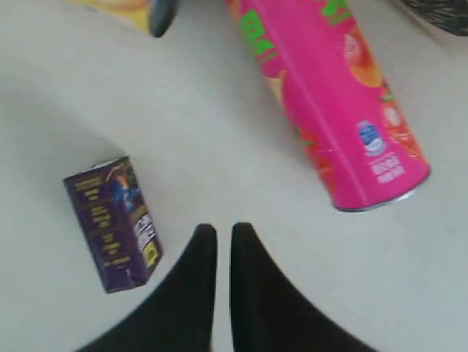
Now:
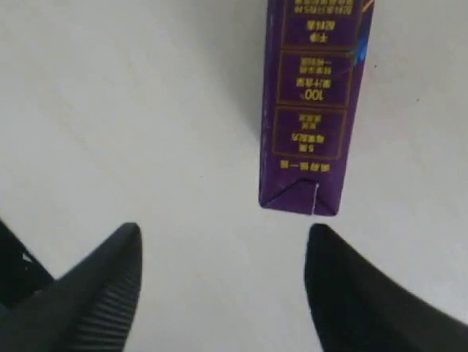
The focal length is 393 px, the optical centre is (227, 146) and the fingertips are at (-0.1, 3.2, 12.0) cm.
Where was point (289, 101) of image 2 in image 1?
[94, 231]
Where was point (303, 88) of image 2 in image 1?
[98, 222]
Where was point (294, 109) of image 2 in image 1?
[98, 234]
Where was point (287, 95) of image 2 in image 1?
[92, 228]
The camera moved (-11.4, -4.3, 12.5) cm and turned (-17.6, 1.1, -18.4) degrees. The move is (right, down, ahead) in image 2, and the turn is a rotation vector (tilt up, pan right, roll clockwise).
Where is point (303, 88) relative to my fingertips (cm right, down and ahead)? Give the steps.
In image 1: (98, 222)
Lens distortion: small
Corrected for the turn = (98, 222) rotated by (17.6, -1.1, 18.4) degrees = (91, 56)
Shift in x = 91 - 303 = -212 px
Pixels from centre = 91 - 227 = -136 px
Depth = (focal length * move right - pixels from centre * move ahead) / shift = (393 * (-11.4) - (-136) * 12.5) / (-212) = (-4480.2 - (-1700)) / (-212) = -2780.2 / (-212) = 13.1 cm
Right of the camera = (x - centre x) * depth / focal length = (303 - 227) * 13.1 / 393 = 2.5 cm
Down from the camera = (y - centre y) * depth / focal length = (88 - 146) * 13.1 / 393 = -1.9 cm
From the fingertips = (right, down, depth) - fingertips = (2.5, -1.9, 13.1) - (-0.1, 3.2, 12.0) = (2.6, -5.1, 1.1) cm
Between the fingers? no
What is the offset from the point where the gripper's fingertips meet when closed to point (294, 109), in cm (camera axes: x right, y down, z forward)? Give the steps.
In image 1: (98, 234)
Lens distortion: small
Corrected for the turn = (98, 234) rotated by (17.6, -1.1, 18.4) degrees = (88, 68)
Shift in x = 88 - 294 = -206 px
Pixels from centre = 88 - 227 = -139 px
Depth = (focal length * move right - pixels from centre * move ahead) / shift = (393 * (-11.4) - (-139) * 12.5) / (-206) = (-4480.2 - (-1737.5)) / (-206) = -2742.7 / (-206) = 13.3 cm
Right of the camera = (x - centre x) * depth / focal length = (294 - 227) * 13.3 / 393 = 2.3 cm
Down from the camera = (y - centre y) * depth / focal length = (109 - 146) * 13.3 / 393 = -1.3 cm
From the fingertips = (right, down, depth) - fingertips = (2.3, -1.3, 13.3) - (-0.1, 3.2, 12.0) = (2.4, -4.5, 1.3) cm
Between the fingers? no
